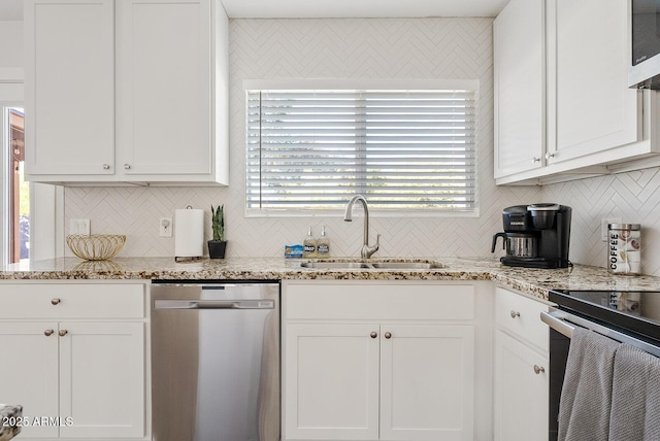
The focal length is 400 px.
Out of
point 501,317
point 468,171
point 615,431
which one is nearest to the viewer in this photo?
point 615,431

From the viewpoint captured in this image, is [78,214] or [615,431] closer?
[615,431]

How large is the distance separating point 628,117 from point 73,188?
2.83 metres

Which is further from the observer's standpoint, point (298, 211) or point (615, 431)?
point (298, 211)

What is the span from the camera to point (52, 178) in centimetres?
217

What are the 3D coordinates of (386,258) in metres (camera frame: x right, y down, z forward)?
(0.35, 0.23, 2.46)

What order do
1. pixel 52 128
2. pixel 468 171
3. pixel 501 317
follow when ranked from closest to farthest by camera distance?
pixel 501 317 → pixel 52 128 → pixel 468 171

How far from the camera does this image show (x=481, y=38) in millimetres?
2482

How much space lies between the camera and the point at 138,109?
215 centimetres

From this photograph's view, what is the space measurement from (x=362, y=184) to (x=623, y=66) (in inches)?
57.1

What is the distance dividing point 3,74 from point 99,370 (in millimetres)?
2027

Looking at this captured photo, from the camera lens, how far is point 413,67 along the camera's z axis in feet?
8.17

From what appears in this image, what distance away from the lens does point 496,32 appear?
2391 mm

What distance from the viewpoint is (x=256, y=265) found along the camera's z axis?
2043 millimetres

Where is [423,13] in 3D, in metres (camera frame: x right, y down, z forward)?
(0.57, -1.26, 2.45)

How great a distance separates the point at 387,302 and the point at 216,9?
1800 millimetres

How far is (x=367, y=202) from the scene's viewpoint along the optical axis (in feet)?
8.29

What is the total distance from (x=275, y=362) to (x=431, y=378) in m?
0.71

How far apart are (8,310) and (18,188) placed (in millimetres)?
1162

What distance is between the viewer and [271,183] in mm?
2533

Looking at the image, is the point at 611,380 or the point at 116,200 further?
the point at 116,200

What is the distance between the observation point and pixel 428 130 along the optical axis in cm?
253

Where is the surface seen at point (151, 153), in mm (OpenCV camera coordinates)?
(-968, -365, 2166)
